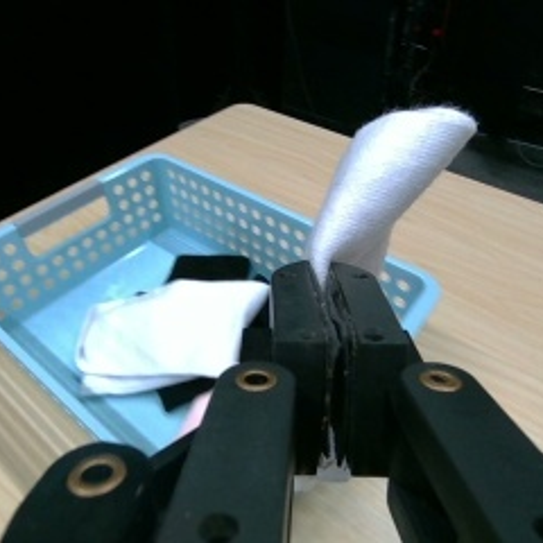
Q: How long would the white cloth at 161,335 be if I held it up to a ruler? Use inches.
A: About 5.3 in.
Q: If I'm looking through this camera, how far away is the white cloth at 161,335? Use inches.
A: About 14.1 in.
